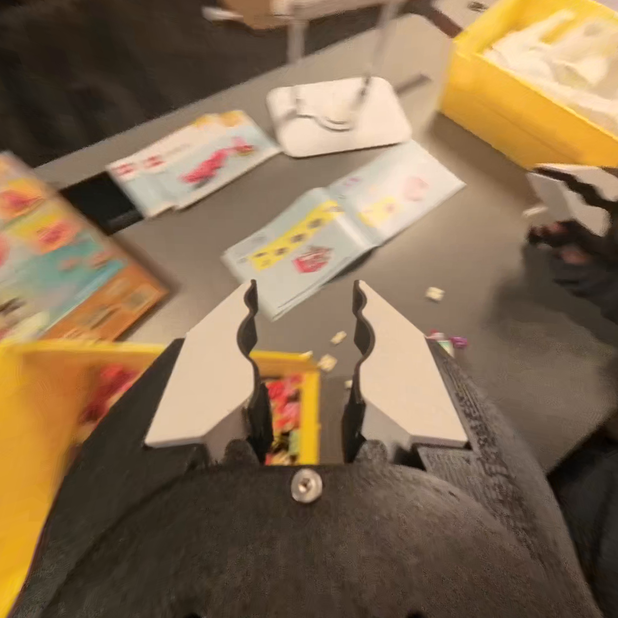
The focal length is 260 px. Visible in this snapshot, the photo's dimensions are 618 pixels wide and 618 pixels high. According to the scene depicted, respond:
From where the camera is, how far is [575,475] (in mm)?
348

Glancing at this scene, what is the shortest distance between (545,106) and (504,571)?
54.7cm

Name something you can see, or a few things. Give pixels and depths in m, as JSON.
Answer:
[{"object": "open instruction booklet", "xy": [337, 240], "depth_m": 0.371}, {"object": "grey table", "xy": [187, 240], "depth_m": 0.384}, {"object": "yellow bin", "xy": [311, 394], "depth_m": 0.278}]

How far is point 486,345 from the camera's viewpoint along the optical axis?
1.154ft

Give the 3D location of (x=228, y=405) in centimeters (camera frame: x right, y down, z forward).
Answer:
(-2.1, 2.6, 6.9)

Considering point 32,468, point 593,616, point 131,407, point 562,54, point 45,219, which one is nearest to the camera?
point 593,616

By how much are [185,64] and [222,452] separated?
6.926ft

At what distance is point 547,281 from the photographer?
0.383 metres

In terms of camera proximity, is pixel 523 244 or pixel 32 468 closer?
pixel 32 468

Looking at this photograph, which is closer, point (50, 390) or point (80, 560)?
point (80, 560)

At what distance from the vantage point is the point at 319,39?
1.531 metres

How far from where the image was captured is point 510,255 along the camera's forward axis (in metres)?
0.394

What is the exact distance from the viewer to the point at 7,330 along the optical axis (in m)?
0.273

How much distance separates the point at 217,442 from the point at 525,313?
1.468 feet

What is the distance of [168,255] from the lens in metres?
0.376

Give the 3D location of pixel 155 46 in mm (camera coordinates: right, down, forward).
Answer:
(-894, -1528, 1507)

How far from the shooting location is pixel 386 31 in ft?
1.274
